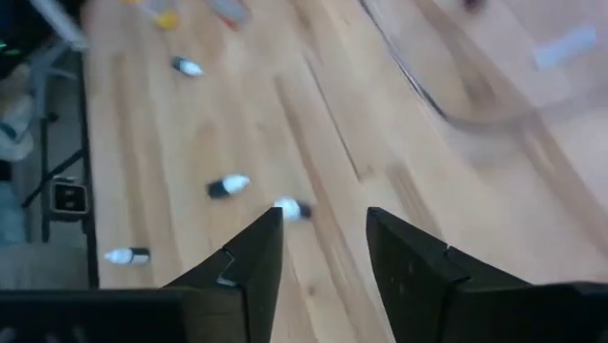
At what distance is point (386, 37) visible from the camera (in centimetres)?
30.7

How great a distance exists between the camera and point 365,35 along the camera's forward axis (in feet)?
1.043

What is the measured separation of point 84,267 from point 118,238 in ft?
0.334

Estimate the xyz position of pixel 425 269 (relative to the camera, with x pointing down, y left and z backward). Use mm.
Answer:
(21, -26, -66)

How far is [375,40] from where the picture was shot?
1.022 ft

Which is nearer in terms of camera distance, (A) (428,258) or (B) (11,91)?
(A) (428,258)

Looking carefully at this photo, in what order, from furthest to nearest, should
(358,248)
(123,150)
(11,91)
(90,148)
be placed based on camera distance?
(11,91) → (90,148) → (123,150) → (358,248)

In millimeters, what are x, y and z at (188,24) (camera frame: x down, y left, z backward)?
(-211, 167, -447)

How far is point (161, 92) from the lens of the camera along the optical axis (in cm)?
43.8

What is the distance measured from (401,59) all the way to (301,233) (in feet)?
0.624

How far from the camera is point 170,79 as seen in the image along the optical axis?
435 mm

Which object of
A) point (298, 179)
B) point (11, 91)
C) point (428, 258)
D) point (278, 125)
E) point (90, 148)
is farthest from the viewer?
point (11, 91)

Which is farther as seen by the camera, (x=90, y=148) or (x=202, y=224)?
(x=90, y=148)

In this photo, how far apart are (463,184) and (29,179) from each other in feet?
9.896

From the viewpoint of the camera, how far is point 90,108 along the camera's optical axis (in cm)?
50.6

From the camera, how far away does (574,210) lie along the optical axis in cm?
21.5

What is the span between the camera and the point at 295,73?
1.132 feet

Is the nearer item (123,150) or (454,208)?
(454,208)

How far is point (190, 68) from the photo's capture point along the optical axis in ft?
1.324

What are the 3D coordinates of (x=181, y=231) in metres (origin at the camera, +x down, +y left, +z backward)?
(0.071, 0.144, -0.365)

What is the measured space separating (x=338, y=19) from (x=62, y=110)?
2.745 meters

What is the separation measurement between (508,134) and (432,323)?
230 millimetres

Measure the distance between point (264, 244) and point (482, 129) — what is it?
23.9cm
